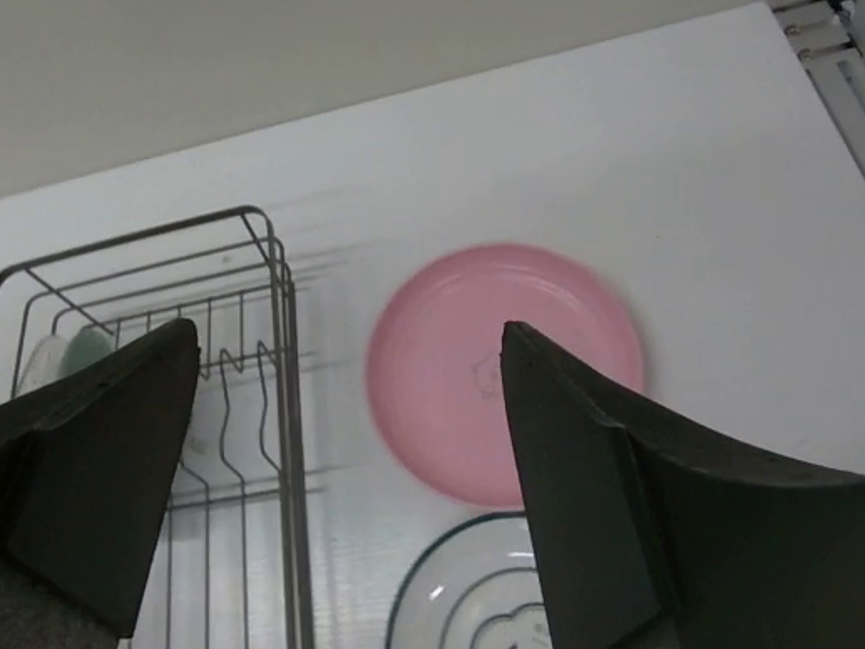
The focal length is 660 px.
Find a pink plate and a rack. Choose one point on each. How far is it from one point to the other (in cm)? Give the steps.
Pink plate: pixel (434, 388), depth ≈ 50.3 cm
Rack: pixel (230, 574), depth ≈ 48.3 cm
Gap in the image plane ≈ 20.3 cm
Depth gap = 50.3 - 48.3 = 2.0 cm
Distance = sqrt(gap in the image plane^2 + depth gap^2) = sqrt(20.3^2 + 2.0^2) = 20.4 cm
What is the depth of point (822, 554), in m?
0.048
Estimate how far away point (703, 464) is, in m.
0.070
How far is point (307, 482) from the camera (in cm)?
50.1
